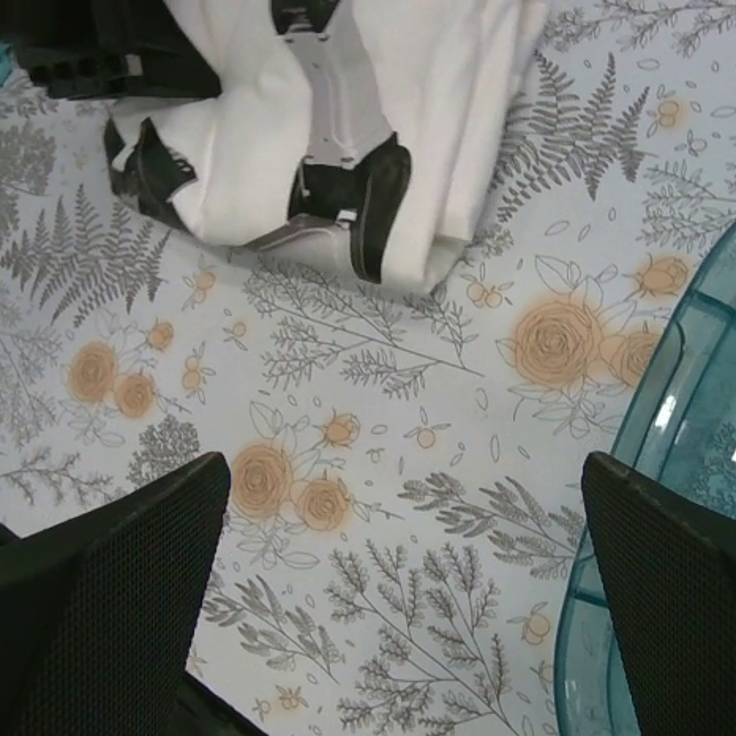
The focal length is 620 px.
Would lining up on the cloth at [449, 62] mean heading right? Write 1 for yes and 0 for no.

1

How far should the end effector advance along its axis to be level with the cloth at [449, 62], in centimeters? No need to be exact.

It's 22 centimeters.

